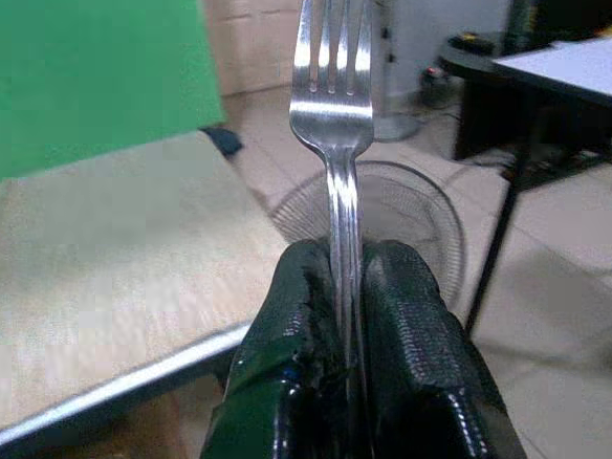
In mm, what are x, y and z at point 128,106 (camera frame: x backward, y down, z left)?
(-484, -140, 201)

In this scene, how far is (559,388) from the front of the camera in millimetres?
880

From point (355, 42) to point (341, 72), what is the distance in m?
0.012

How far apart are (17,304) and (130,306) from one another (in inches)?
3.33

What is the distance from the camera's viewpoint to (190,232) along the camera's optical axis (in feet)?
1.147

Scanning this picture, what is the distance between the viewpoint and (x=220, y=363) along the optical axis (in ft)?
0.851

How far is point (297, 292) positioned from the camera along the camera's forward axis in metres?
0.073

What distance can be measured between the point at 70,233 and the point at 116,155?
155 millimetres

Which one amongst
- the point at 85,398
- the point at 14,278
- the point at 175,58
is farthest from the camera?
the point at 175,58

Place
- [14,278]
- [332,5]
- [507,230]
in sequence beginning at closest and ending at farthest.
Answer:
[332,5] < [14,278] < [507,230]

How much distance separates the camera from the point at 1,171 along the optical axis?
0.467 meters

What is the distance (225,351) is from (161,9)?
37.5 centimetres

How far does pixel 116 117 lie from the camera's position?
48.6 centimetres

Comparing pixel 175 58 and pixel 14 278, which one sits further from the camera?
pixel 175 58

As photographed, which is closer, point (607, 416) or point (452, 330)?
point (452, 330)

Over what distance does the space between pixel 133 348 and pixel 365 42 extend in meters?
0.217

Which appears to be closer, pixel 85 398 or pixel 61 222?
pixel 85 398

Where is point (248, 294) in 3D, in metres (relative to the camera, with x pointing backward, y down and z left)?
(-0.280, 0.043, 0.037)

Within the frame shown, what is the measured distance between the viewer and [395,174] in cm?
79.6

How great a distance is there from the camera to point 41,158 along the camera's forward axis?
18.74 inches

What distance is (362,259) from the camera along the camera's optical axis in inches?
3.58

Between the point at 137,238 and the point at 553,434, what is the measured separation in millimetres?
863

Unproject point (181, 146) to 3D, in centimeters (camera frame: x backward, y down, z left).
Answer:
(-49.6, -9.7, 14.4)
